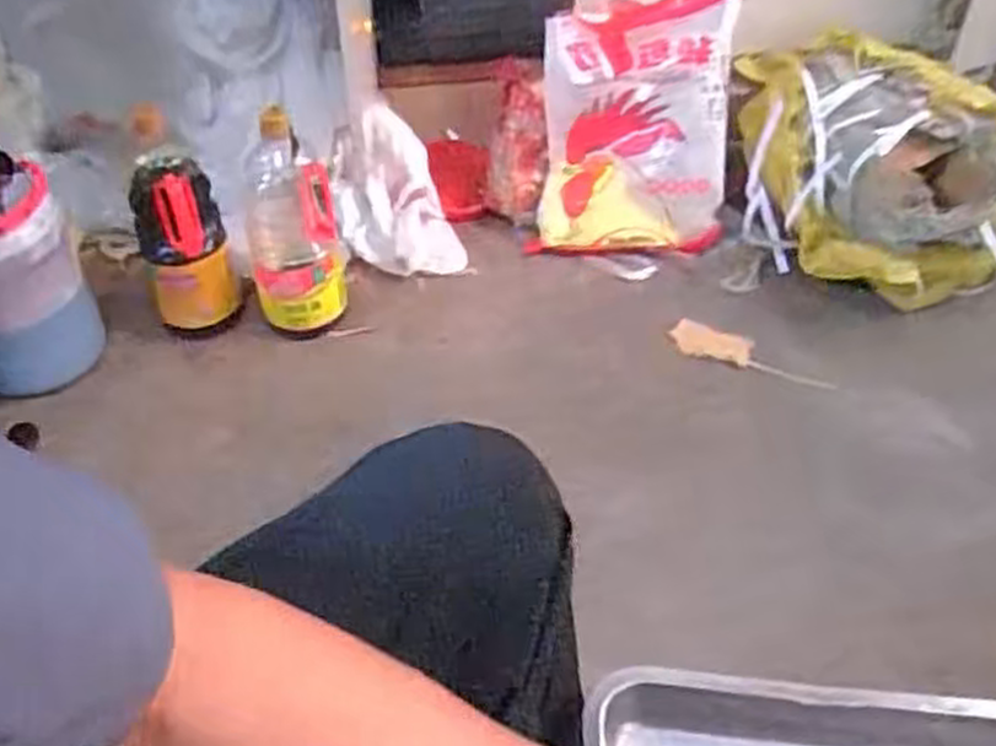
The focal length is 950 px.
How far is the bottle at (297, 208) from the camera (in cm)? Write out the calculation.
Edges: (276, 106), (308, 336)
Real size ~ 28.0 cm
Size in pixels = sqrt((308 - 276)**2 + (336 - 106)**2) = 232 px
Depth = focal length * real size / size in pixels = 950 * 28.0 / 232 = 114.7 cm
